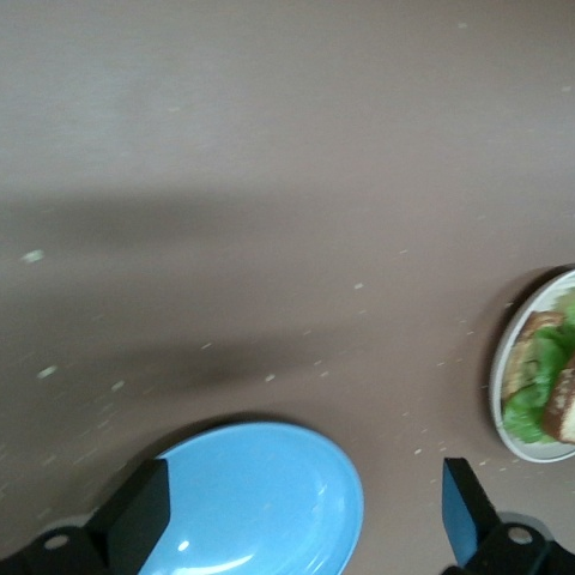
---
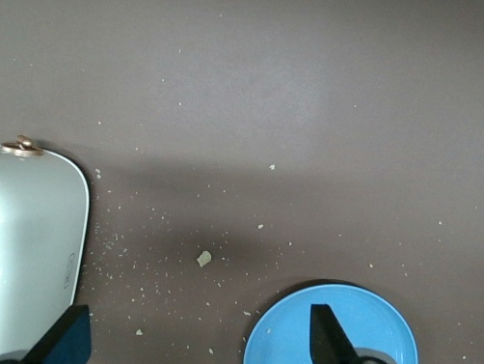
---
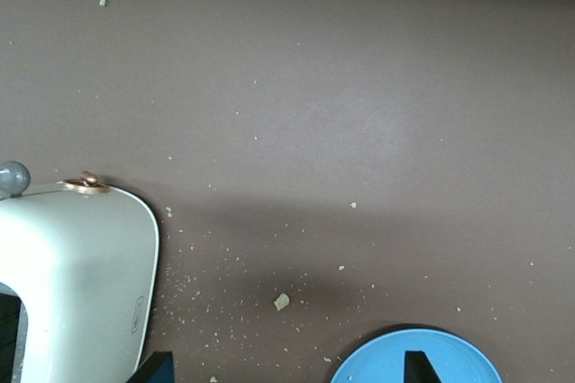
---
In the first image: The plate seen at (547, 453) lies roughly 37.6 cm from the fingertips.
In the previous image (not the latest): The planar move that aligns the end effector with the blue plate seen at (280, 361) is 7.5 cm to the right and 18.7 cm down.
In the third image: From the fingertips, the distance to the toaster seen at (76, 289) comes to 19.9 cm.
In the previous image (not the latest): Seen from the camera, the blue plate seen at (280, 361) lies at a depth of 44.1 cm.
